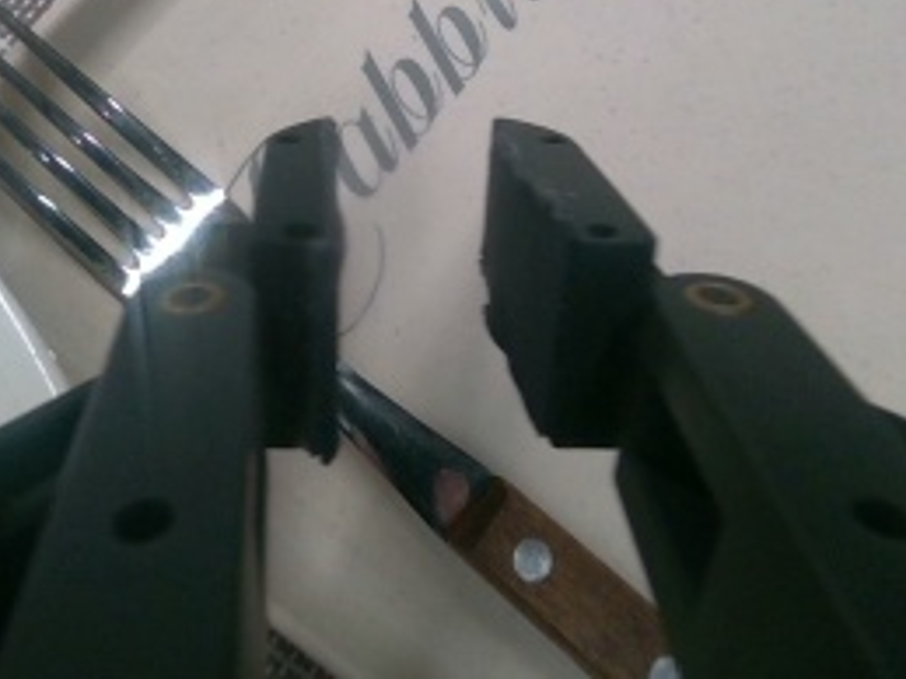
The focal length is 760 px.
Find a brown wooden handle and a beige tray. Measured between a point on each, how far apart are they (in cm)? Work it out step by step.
Brown wooden handle: pixel (582, 603), depth ≈ 11.2 cm
Beige tray: pixel (809, 40), depth ≈ 14.2 cm
Offset across the image ≈ 10.6 cm
Depth offset = 14.2 - 11.2 = 3.0 cm
Total distance = sqrt(offset across the image^2 + depth offset^2) = sqrt(10.6^2 + 3.0^2) = 11.0 cm
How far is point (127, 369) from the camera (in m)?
0.07
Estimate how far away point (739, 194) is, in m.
0.14
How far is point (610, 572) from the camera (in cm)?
11.4
